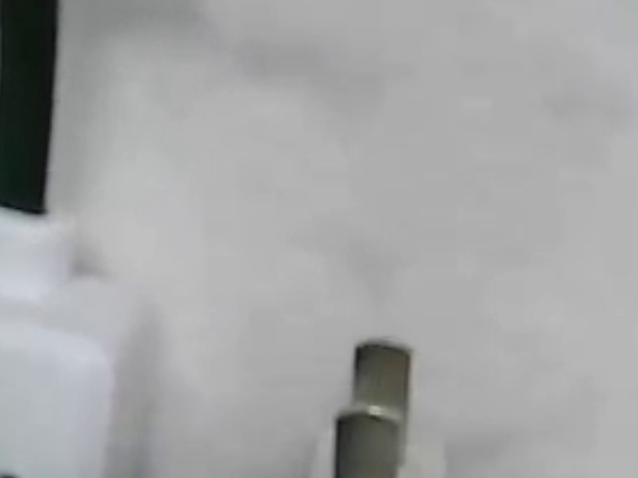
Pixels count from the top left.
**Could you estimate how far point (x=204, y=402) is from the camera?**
12.5cm.

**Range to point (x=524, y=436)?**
It's about 12.1cm away.

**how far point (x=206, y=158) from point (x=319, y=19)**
Roughly 1.9cm in a straight line.

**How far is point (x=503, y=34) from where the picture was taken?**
Depth: 10.8cm.

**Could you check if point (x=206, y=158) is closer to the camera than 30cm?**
Yes.

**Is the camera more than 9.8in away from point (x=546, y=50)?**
No.

